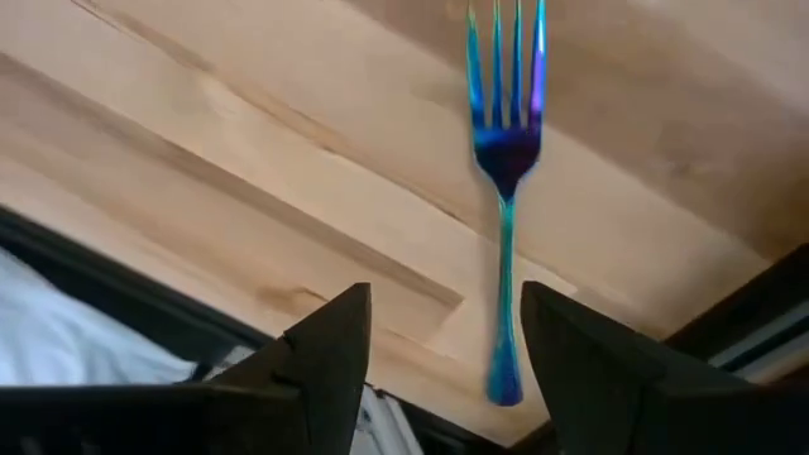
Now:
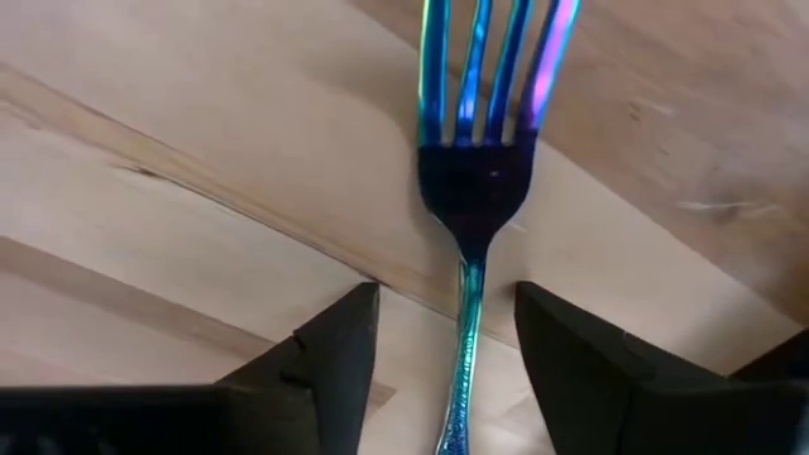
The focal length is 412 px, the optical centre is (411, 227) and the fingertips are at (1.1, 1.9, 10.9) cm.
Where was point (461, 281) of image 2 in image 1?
[502, 215]
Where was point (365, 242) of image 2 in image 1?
[444, 188]
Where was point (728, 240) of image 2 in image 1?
[688, 189]
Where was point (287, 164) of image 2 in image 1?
[402, 143]
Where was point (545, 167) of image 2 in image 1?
[549, 141]
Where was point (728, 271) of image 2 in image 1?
[695, 211]
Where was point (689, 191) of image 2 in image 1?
[648, 153]
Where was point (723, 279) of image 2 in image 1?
[693, 221]
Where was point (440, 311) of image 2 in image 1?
[489, 237]
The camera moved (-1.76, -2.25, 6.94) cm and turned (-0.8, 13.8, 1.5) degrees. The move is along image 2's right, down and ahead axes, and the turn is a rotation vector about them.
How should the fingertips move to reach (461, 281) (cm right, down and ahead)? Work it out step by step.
Same point in image 1: (502, 215)
Lens distortion: small
Corrected for the turn = (502, 215) rotated by (0.8, -13.8, -1.5) degrees = (401, 209)
Parallax in y = 209 − 281 = -72 px
Pixels from centre = 209 − 227 = -18 px
Depth = (focal length × move down − pixels from centre × move ahead) ÷ parallax = (412 × (-2.25) − (-18) × 6.94) ÷ (-72) = (-927 − (-124.92)) ÷ (-72) = -802.08 ÷ (-72) = 11.1 cm
Right of the camera = (x − centre x) × depth ÷ focal length = (461 − 411) × 11.1 ÷ 412 = 1.3 cm
Down from the camera = (y − centre y) × depth ÷ focal length = (281 − 227) × 11.1 ÷ 412 = 1.5 cm
From the fingertips = (right, down, depth) − fingertips = (1.3, 1.5, 11.1) − (1.1, 1.9, 10.9) = (0.2, -0.4, 0.2) cm
Would closing now pinch that exact spot? yes
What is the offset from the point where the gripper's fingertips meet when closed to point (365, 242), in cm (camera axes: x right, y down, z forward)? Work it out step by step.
Same point in image 1: (444, 188)
Lens distortion: small
Corrected for the turn = (444, 188) rotated by (0.8, -13.8, -1.5) degrees = (343, 182)
Parallax in y = 182 − 242 = -60 px
Pixels from centre = 182 − 227 = -45 px
Depth = (focal length × move down − pixels from centre × move ahead) ÷ parallax = (412 × (-2.25) − (-45) × 6.94) ÷ (-60) = (-927 − (-312.3)) ÷ (-60) = -614.7 ÷ (-60) = 10.2 cm
Right of the camera = (x − centre x) × depth ÷ focal length = (365 − 411) × 10.2 ÷ 412 = -1.1 cm
Down from the camera = (y − centre y) × depth ÷ focal length = (242 − 227) × 10.2 ÷ 412 = 0.4 cm
From the fingertips = (right, down, depth) − fingertips = (-1.1, 0.4, 10.2) − (1.1, 1.9, 10.9) = (-2.2, -1.5, -0.7) cm
Would closing now pinch that exact spot? maybe
